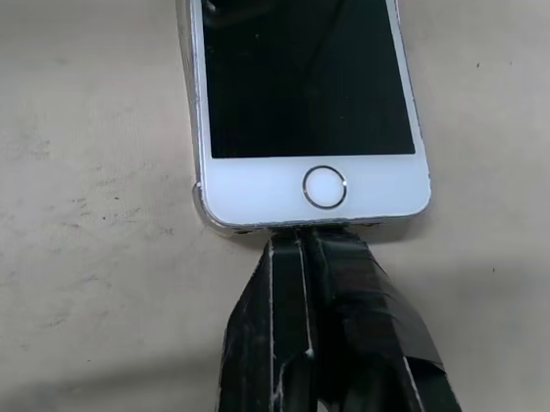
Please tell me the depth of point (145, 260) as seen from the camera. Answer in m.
0.091 m
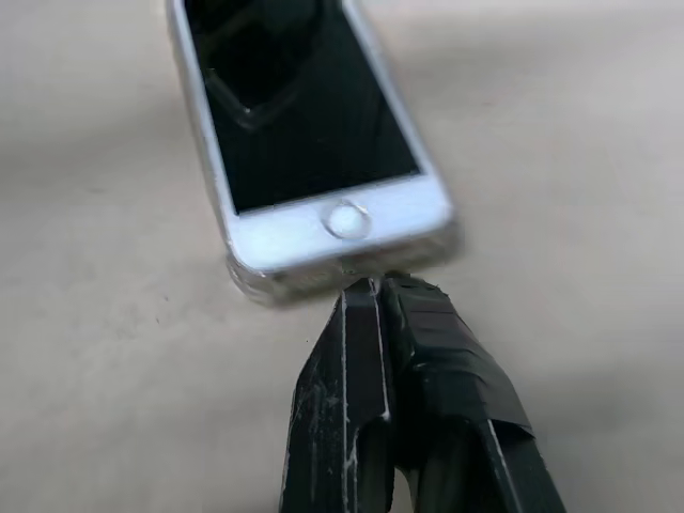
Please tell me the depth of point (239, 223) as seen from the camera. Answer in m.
0.100 m
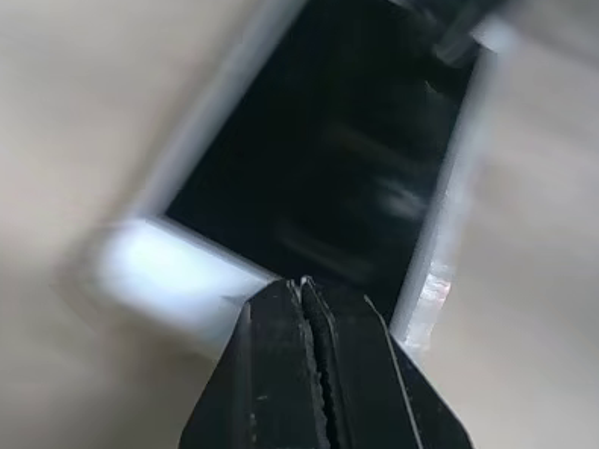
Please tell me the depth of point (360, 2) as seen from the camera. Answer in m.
0.168 m
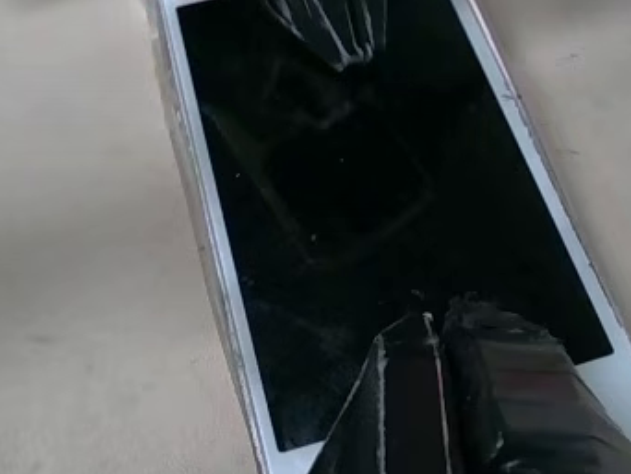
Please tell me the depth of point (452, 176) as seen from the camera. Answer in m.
0.122 m
